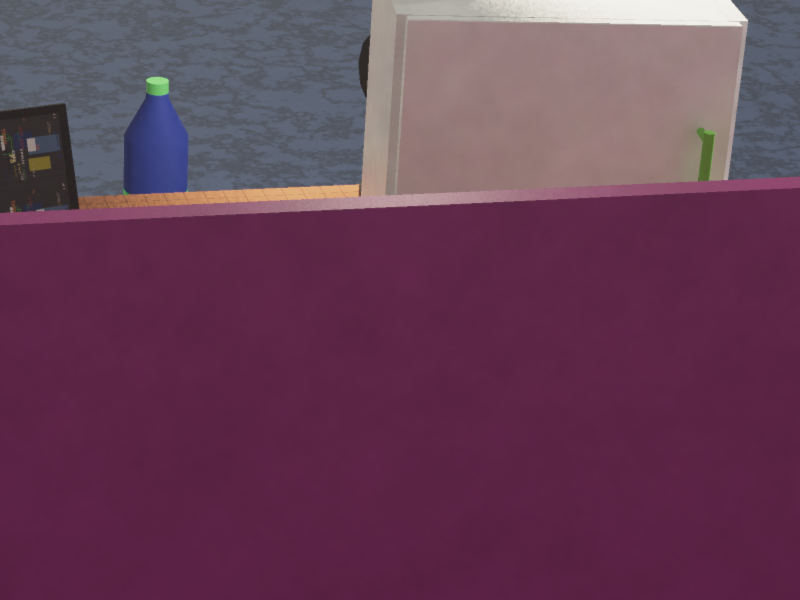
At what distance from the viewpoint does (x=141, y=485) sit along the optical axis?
1546 millimetres

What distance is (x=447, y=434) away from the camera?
1594mm

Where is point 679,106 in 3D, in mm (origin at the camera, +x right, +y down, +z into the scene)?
(267, -185, 2225)

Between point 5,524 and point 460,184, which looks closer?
point 5,524

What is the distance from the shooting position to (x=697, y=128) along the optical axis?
88.05 inches

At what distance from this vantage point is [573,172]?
2239 mm

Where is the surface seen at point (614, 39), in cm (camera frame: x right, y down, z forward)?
(20.1, -24.5, 218.8)

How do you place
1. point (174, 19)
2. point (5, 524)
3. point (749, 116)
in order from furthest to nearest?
point (174, 19), point (749, 116), point (5, 524)

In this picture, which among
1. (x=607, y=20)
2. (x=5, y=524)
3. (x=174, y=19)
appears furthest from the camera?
(x=174, y=19)

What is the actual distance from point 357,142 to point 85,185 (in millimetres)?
682

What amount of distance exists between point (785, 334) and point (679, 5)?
0.687m

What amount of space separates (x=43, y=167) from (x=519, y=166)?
0.455 meters

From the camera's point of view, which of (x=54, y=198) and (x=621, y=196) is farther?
(x=54, y=198)

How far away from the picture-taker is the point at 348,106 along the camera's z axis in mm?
5559

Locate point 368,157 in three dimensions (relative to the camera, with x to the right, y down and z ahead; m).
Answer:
(-0.032, -0.144, 2.362)

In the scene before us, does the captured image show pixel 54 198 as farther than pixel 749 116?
No

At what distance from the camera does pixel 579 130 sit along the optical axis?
222.1 cm

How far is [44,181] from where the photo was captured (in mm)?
2228

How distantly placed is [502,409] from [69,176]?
77.6 centimetres

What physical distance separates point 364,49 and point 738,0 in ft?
13.955

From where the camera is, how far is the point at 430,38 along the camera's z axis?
85.18 inches

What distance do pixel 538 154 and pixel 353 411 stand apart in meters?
0.713

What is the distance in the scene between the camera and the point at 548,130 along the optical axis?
2217 mm
